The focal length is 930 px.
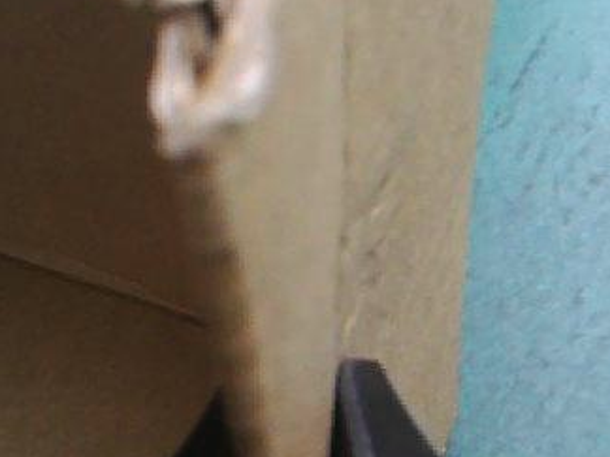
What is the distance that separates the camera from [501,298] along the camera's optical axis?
0.870 feet

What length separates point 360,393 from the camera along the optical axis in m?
0.11

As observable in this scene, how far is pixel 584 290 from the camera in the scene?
0.26 metres

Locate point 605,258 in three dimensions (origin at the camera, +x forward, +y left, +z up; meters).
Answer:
(0.267, -0.085, -0.008)

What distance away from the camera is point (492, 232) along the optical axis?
0.28 meters

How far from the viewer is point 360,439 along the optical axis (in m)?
0.10

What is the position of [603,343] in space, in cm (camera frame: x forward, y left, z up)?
(25.5, -8.0, -3.1)

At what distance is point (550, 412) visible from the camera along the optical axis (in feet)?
0.81

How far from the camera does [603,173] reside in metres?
0.28

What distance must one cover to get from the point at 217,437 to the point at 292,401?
0.53 inches

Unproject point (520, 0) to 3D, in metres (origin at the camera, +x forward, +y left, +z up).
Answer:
(0.318, -0.074, 0.079)

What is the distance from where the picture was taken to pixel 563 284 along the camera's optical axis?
0.27 metres

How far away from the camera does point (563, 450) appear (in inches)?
9.55
